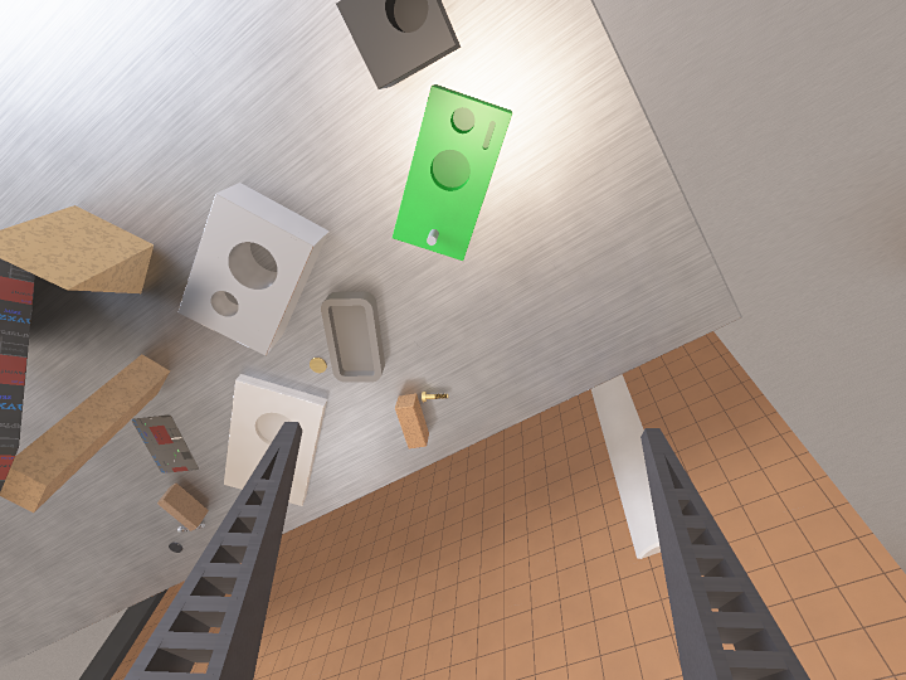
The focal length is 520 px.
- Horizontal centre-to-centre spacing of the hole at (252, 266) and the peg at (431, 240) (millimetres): 168
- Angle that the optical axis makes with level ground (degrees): 62
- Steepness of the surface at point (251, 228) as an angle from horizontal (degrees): 0
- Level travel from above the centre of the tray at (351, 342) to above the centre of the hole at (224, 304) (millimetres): 123
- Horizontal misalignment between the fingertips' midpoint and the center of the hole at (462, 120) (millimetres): 50
